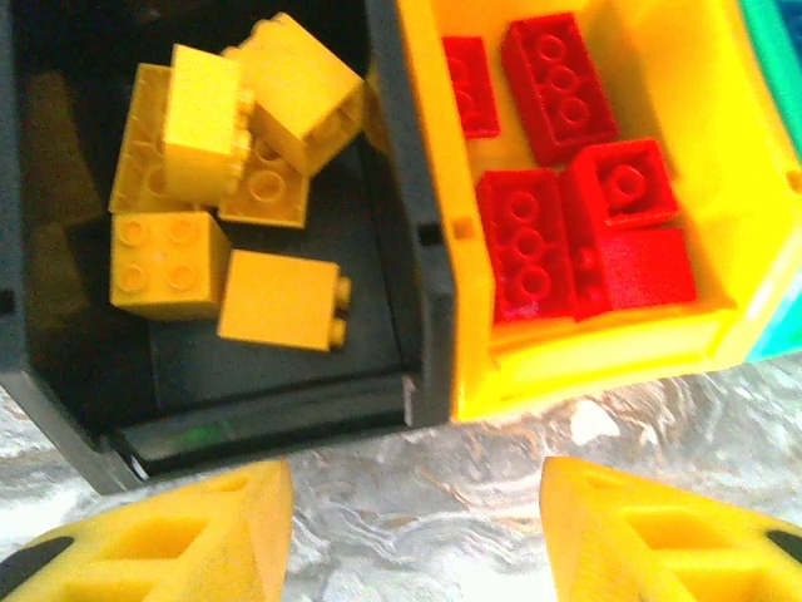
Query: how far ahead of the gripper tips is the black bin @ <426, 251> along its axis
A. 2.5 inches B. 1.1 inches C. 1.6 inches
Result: A
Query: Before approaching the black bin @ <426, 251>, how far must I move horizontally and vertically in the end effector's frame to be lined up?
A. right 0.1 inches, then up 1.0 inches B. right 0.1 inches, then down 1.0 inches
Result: A
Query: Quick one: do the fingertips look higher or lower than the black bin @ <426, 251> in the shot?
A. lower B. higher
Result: A
